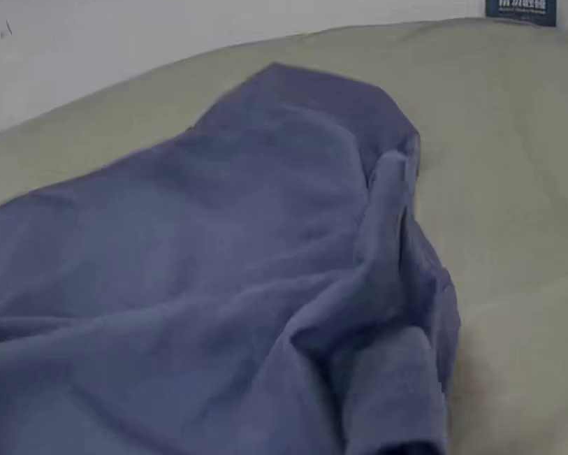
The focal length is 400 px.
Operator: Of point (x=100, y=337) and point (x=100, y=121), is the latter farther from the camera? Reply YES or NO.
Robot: YES
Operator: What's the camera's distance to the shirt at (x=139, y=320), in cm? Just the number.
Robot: 19.8
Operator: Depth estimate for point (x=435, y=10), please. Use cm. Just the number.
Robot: 78.1
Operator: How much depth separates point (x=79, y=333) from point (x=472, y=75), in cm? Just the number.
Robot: 19.2
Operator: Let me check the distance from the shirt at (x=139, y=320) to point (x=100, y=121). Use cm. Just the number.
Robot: 51.3
